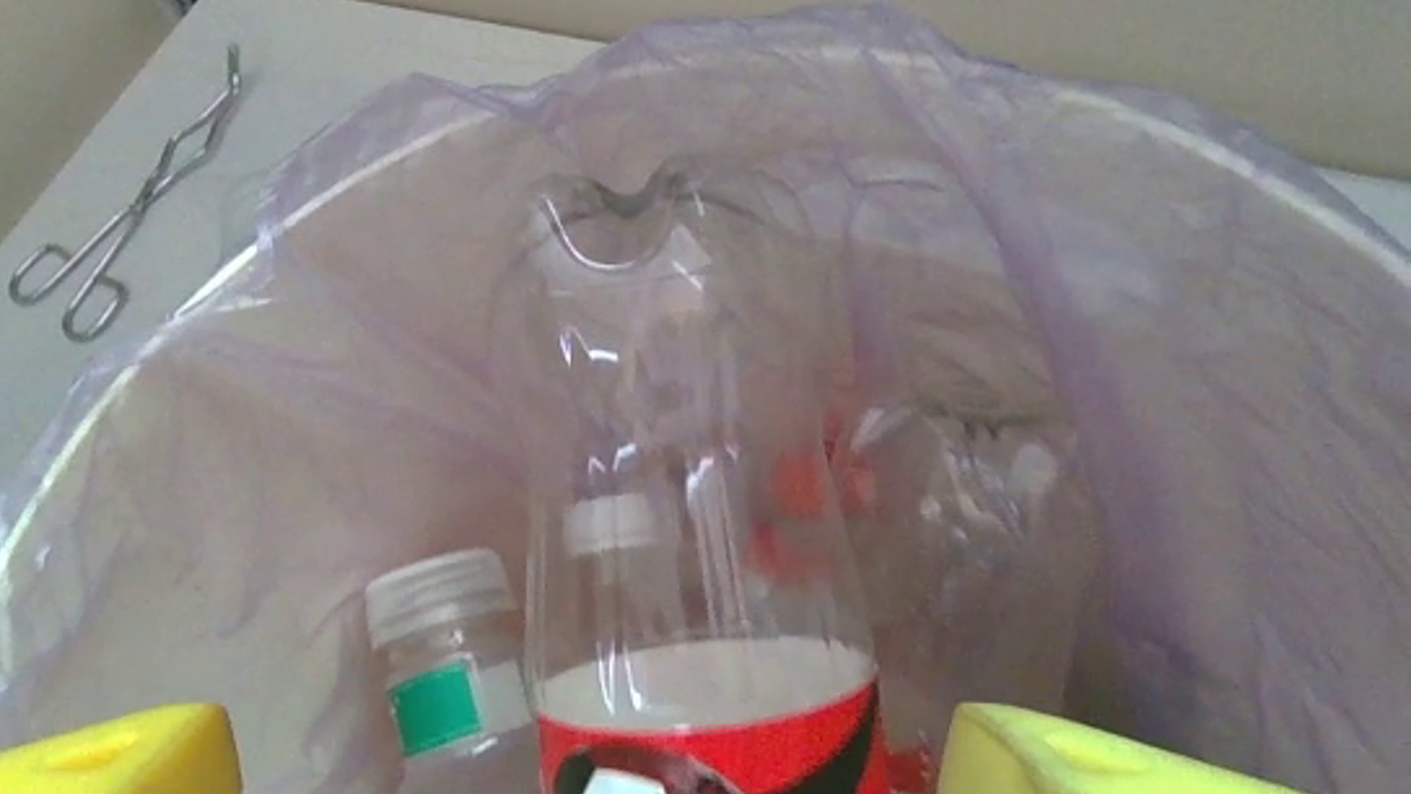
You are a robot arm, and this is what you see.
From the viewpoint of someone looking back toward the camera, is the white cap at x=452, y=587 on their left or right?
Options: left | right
right
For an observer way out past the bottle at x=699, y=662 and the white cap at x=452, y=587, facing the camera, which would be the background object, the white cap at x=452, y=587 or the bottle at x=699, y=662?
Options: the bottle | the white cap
the bottle
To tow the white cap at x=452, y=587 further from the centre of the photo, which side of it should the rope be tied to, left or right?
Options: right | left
left
